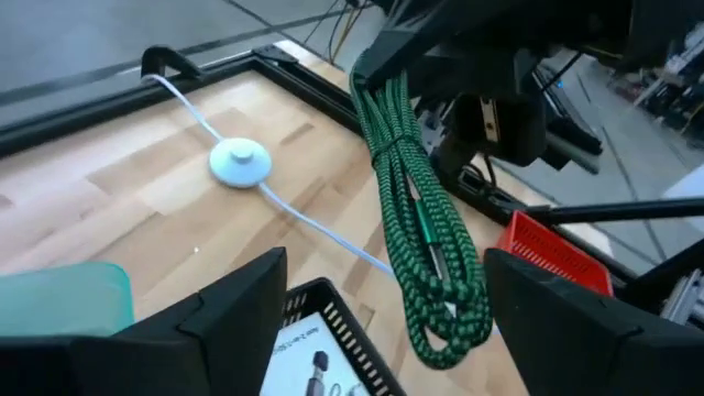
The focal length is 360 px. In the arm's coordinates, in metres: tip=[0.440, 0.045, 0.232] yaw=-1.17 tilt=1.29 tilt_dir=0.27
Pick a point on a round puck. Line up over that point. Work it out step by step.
Round puck: at (239, 162)
Where the gripper would land: (388, 263)
Gap right in the picture ≈ -0.075 m
Gap up in the picture ≈ 0.269 m
Picture right, in the arm's axes = (cos(yaw), sin(yaw)) = (cos(-1.17), sin(-1.17)) = (0.390, -0.921)
Picture up, in the arm's axes = (-sin(yaw), cos(yaw)) = (0.921, 0.390)
Move = gap right × picture right + gap up × picture up = -0.075 × (0.390, -0.921) + 0.269 × (0.921, 0.390) = (0.218, 0.174) m
New position = tip + move = (0.440, 0.045) + (0.218, 0.174) = (0.658, 0.219) m
Distance to move = √(0.218² + 0.174²) = 0.279 m
Lined up to begin with (within 0.02 m)? 0.279 ≥ 0.02, so no
